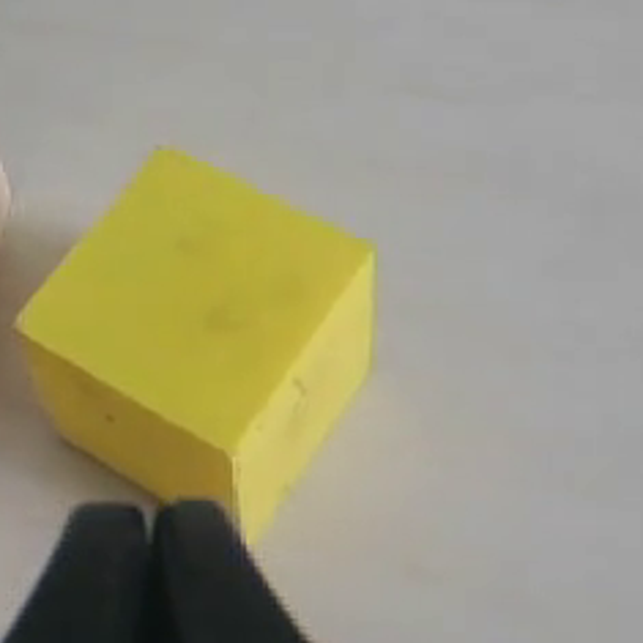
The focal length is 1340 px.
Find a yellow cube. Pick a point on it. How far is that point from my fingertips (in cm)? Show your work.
Where the fingertips would meet: at (149, 606), depth: about 12.0 cm
Yellow cube: at (201, 335), depth: about 29.9 cm
Ahead = object depth - fingertip depth = 29.9 - 12.0 = 17.9 cm
Right of the fingertips: about 1.4 cm
Down from the fingertips: about -1.0 cm
Total distance = sqrt(ahead^2 + right^2 + down^2) = sqrt(17.9^2 + 1.4^2 + (-1.0)^2) = 18.0 cm
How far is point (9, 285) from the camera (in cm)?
38.3
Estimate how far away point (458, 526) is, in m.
0.329
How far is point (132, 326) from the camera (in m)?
0.302
